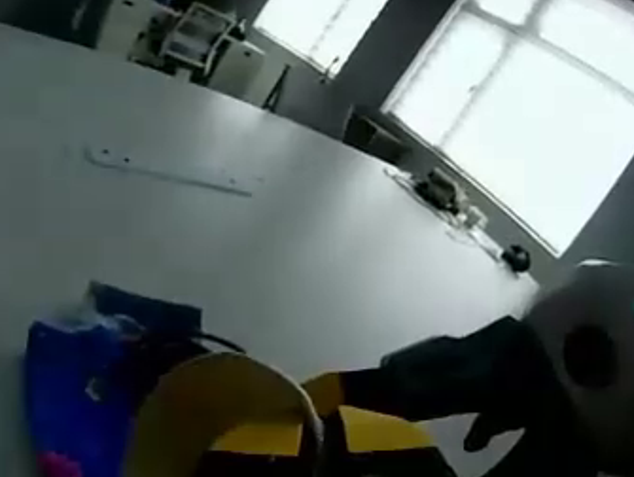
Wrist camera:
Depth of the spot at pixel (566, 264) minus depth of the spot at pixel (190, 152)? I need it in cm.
134

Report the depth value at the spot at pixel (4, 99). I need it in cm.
43

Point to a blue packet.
(76, 390)

